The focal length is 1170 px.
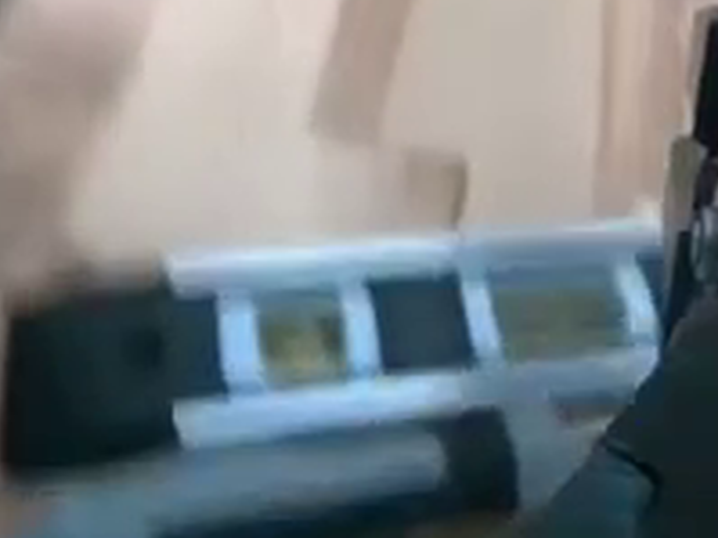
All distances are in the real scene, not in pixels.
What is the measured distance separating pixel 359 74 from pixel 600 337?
0.341 ft

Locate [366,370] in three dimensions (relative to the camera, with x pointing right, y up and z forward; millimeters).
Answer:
(3, -21, 261)

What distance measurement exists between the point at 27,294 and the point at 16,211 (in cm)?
2.3

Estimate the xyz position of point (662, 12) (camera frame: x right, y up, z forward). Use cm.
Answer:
(9.2, 7.8, 34.7)

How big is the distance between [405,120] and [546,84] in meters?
0.043

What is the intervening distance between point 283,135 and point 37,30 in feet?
0.226

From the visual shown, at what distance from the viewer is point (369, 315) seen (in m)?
0.269

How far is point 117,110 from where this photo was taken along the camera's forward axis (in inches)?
12.33

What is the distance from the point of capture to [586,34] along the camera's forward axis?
1.114 ft

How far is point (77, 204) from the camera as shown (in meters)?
0.297

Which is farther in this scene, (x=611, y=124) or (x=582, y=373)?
(x=611, y=124)

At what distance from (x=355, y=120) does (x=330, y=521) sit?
115mm

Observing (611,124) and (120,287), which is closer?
(120,287)

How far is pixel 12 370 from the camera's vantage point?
26.2 centimetres

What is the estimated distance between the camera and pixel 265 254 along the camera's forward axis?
0.289 meters

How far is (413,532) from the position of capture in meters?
0.243

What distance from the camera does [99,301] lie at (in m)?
0.269

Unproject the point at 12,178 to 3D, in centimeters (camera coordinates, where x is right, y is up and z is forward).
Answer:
(-7.7, 2.2, 30.0)

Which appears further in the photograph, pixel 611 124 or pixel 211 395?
pixel 611 124

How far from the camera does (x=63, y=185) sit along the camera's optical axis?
0.300 meters

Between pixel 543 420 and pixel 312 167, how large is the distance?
0.303 ft
